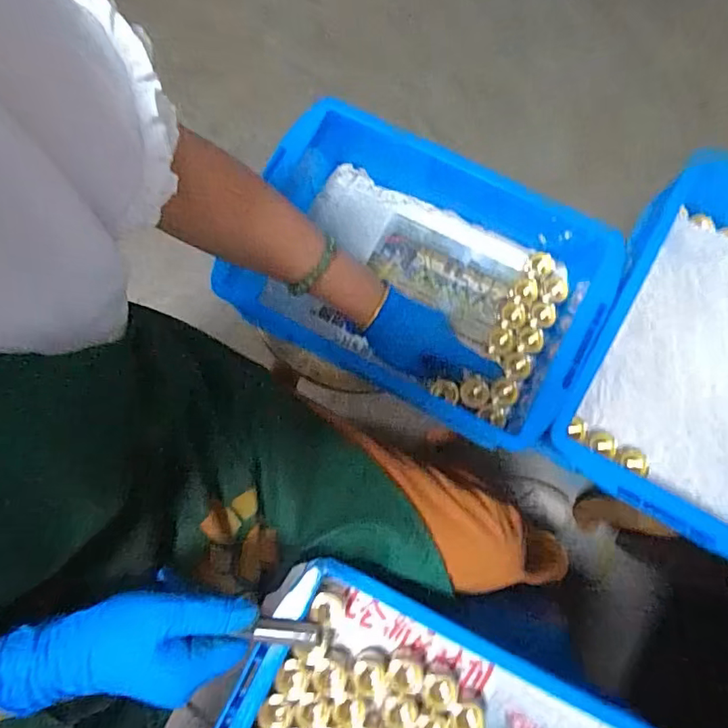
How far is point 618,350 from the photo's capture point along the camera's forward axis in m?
0.566

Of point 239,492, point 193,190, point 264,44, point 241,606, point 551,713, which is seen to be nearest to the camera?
point 241,606

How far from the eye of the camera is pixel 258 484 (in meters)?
0.454

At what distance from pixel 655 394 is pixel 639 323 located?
78mm

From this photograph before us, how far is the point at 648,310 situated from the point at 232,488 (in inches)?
18.15

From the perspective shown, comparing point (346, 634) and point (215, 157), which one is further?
point (346, 634)

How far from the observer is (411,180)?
61.2cm

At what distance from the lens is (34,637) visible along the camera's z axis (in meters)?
0.309

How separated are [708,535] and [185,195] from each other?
50.8 cm

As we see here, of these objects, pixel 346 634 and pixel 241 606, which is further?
pixel 346 634

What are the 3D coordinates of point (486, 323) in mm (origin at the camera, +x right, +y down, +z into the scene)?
(138, -45, 594)

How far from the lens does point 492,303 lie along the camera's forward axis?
0.604 meters

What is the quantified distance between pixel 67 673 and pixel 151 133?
30.2cm

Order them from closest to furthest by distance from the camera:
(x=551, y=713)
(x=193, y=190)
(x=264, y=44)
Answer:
1. (x=193, y=190)
2. (x=551, y=713)
3. (x=264, y=44)

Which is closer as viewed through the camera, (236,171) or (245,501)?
(236,171)

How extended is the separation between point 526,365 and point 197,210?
363 millimetres

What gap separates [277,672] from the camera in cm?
47.1

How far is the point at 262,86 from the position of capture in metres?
1.333

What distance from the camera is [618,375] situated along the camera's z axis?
0.561 meters

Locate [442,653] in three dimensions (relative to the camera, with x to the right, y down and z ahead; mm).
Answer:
(73, 271, 496)

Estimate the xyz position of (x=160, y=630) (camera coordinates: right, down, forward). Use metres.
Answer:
(-0.119, 0.155, 0.308)

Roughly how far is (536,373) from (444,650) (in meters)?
0.287

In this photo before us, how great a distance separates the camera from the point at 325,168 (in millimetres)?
621
